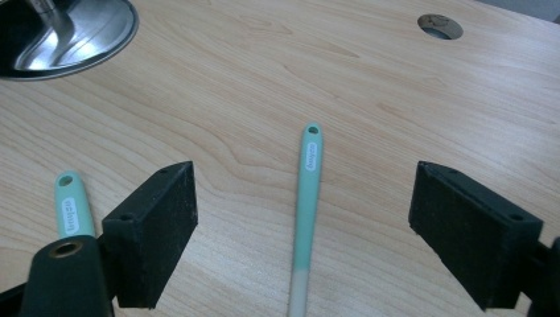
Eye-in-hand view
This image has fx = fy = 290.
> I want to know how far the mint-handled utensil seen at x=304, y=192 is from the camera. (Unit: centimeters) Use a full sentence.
The distance between the lens and the mint-handled utensil seen at x=304, y=192 is 18.5 cm.
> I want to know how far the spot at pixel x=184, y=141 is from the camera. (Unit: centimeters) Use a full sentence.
The distance between the lens and the spot at pixel x=184, y=141 is 20.8 cm.
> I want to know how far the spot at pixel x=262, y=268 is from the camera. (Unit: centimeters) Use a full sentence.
The distance between the lens and the spot at pixel x=262, y=268 is 16.2 cm.
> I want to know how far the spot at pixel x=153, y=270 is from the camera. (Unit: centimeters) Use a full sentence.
The distance between the lens and the spot at pixel x=153, y=270 is 7.1 cm.
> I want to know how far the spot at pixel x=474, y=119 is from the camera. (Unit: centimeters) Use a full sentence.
The distance between the lens and the spot at pixel x=474, y=119 is 23.9 cm.
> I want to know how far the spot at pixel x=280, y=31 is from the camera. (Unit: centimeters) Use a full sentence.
The distance between the lens and the spot at pixel x=280, y=31 is 29.2 cm.
